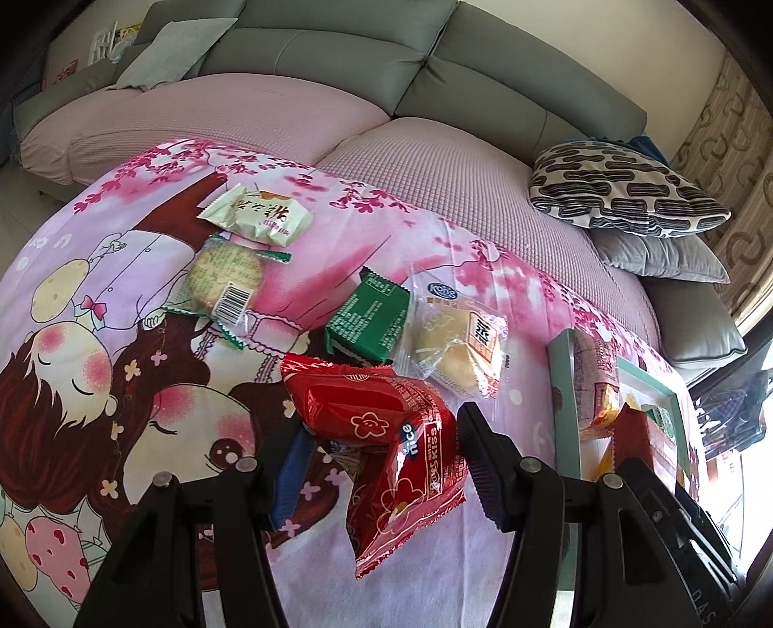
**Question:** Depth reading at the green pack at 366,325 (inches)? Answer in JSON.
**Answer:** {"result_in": 7}

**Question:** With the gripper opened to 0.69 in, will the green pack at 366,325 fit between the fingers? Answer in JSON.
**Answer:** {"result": false}

